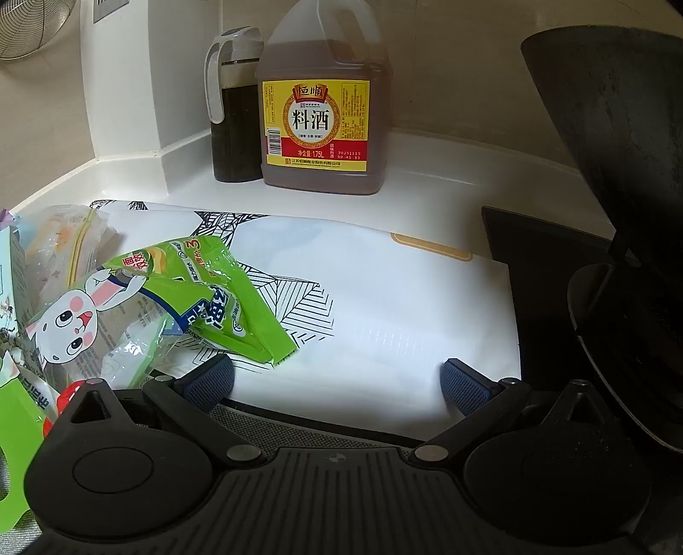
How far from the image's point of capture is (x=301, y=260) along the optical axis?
191 mm

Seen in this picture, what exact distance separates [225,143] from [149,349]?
11.94 inches

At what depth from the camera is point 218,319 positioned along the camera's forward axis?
132 millimetres

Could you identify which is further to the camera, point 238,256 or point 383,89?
point 383,89

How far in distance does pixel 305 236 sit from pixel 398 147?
9.27 inches

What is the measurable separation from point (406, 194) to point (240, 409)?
29.3cm

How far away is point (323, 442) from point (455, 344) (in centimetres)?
7.5

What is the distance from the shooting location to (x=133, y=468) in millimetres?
44

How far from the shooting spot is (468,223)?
293 mm

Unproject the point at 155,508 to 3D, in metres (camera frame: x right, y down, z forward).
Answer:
(-0.030, 0.037, 0.036)

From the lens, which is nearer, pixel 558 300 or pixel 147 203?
pixel 558 300

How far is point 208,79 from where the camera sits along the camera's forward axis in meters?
0.271

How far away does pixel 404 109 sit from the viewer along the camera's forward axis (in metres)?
0.350

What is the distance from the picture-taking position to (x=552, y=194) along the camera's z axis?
0.340m

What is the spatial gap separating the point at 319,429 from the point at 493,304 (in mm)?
114

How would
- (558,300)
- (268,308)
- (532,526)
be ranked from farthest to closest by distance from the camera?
1. (558,300)
2. (268,308)
3. (532,526)

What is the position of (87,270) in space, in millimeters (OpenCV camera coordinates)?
(-164, -10, 161)

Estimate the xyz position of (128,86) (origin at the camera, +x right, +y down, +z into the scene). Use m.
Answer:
(-0.254, -0.239, 0.266)

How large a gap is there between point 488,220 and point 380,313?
8.11 inches

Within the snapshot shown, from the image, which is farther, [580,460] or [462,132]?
[462,132]

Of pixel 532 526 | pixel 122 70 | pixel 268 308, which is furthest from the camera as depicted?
pixel 122 70

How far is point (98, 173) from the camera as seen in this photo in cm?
33.7

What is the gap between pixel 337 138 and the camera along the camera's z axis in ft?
0.967
